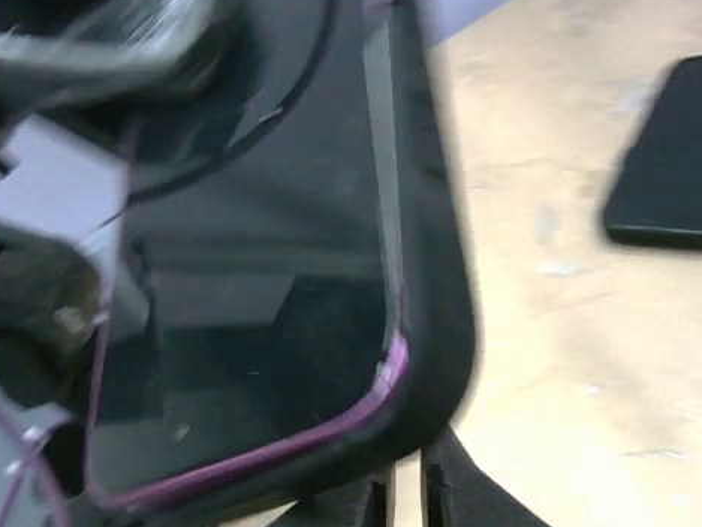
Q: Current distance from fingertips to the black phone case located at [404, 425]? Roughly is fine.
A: approximately 75 mm
